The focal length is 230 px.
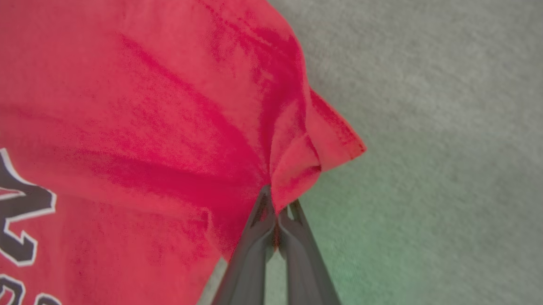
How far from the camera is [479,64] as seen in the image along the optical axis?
133 mm

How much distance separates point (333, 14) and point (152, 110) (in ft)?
0.392

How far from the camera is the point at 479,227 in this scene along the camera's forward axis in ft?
0.425

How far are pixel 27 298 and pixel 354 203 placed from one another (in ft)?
0.698

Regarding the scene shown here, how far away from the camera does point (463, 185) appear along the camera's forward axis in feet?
0.427

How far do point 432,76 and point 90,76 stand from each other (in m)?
0.200

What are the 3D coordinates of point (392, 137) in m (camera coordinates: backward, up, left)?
(-0.132, 0.009, -0.069)

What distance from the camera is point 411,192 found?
0.429 feet

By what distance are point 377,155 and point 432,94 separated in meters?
0.048

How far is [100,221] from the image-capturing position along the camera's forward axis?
0.135 m

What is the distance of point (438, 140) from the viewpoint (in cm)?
13.1

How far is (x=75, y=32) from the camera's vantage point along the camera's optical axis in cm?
13.5

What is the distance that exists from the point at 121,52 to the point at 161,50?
2.6 centimetres

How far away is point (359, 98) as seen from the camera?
13.3 cm

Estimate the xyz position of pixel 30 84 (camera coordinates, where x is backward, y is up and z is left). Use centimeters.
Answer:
(-13.5, 4.1, 14.7)

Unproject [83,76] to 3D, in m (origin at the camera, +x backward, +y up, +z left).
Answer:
(-0.134, 0.045, 0.112)

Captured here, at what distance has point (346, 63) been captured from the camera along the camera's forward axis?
0.441 feet

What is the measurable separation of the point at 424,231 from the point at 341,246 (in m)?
0.048
